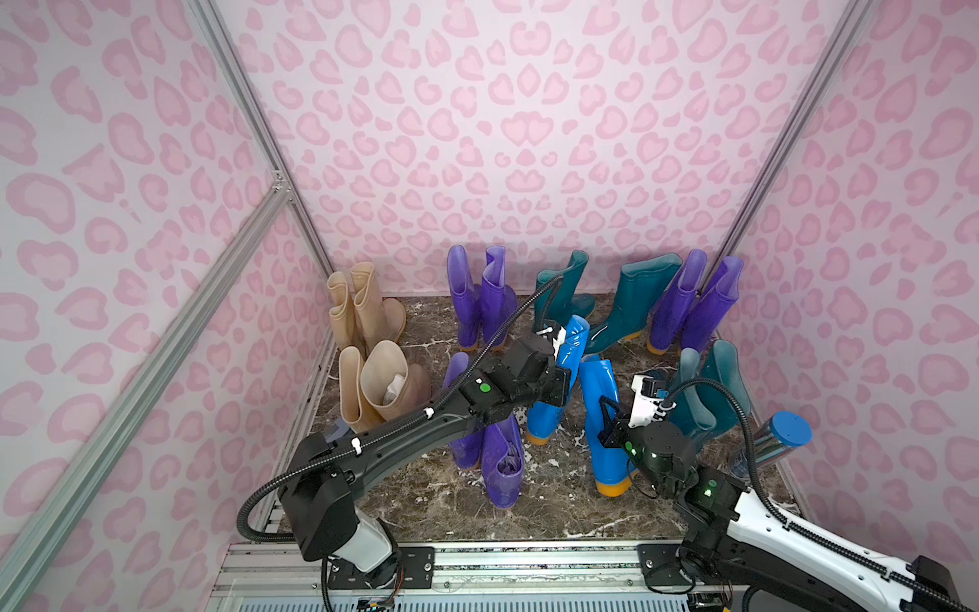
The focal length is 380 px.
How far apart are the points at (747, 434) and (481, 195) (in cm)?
80.5
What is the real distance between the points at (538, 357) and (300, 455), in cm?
33.2
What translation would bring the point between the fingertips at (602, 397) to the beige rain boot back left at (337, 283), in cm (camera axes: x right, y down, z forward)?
-59.2, -24.3, 13.8
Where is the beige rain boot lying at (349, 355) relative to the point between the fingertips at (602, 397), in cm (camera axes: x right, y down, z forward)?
-51.3, -8.2, 1.4
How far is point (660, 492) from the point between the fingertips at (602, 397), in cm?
20.3
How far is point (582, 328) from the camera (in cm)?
81.4
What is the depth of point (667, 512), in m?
0.815
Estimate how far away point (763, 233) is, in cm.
100.5
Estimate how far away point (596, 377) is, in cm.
75.1
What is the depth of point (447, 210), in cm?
104.9
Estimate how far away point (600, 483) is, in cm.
76.0
